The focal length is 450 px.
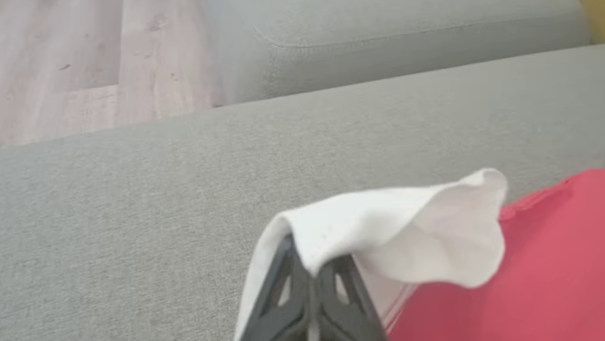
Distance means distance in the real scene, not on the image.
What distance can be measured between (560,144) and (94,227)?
1.171 feet

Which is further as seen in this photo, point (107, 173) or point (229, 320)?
point (107, 173)

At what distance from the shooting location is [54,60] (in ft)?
4.316

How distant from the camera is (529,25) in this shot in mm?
669

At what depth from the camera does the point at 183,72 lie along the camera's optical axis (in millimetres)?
1247

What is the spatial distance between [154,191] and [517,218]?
24.9cm

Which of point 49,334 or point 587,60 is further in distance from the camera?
point 587,60

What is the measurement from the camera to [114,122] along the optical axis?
106.9 cm

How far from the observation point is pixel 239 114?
0.427 metres

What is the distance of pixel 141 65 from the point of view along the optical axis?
1.282 m

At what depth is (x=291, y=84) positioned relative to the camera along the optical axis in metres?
0.619

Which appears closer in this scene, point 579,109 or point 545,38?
point 579,109

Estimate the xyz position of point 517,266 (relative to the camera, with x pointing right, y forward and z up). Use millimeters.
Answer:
(113, 228, -50)

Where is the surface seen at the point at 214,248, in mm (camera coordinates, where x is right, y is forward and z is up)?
(-56, 285, -50)

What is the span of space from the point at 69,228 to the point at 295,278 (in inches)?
10.90

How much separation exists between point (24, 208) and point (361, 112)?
0.283m

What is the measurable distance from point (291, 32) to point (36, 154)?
36.4cm

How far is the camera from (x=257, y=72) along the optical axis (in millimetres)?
639

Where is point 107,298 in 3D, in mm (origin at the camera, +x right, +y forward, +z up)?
(-116, 262, -76)

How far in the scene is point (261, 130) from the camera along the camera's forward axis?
0.396 m

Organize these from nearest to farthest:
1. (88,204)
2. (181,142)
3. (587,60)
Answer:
(88,204)
(181,142)
(587,60)

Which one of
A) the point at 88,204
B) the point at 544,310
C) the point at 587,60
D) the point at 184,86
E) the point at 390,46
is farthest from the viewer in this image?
the point at 184,86

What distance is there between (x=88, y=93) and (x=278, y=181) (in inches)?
40.28
